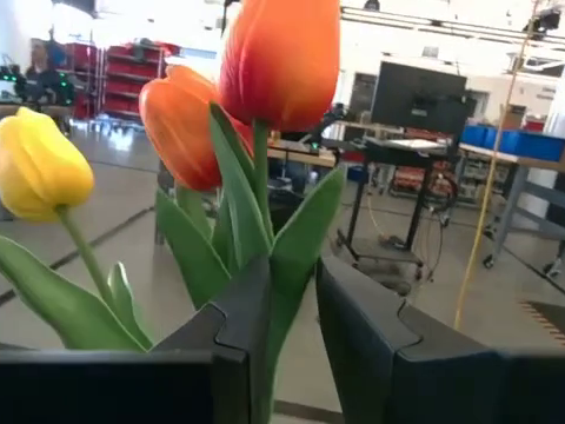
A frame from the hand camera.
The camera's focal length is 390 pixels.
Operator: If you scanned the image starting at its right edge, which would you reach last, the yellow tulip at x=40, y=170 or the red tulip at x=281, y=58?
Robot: The yellow tulip.
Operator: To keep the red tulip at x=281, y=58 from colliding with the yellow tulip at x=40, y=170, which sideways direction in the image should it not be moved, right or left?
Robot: Left.
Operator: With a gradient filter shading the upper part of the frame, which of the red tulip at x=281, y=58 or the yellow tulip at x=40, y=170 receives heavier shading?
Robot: The red tulip.
